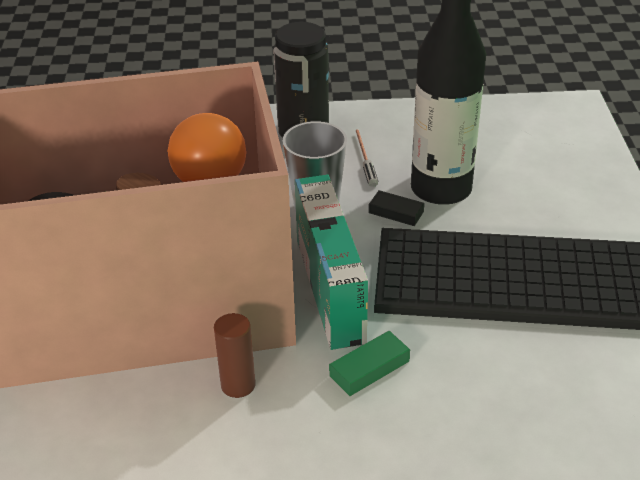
> how far apart the box at x=331, y=262 and the cylinder at x=235, y=355
A: 26.6 cm
B: 102.0 cm
C: 13.6 cm
D: 52.1 cm
C
> distance from camera to the box at x=331, y=262?
A: 69.9 cm
B: 98.4 cm
C: 195.0 cm
D: 138.6 cm
B
> What is the distance between the camera and the keyboard at x=509, y=278?
A: 48.8 cm
B: 235.0 cm
C: 107.1 cm
D: 515.5 cm
C
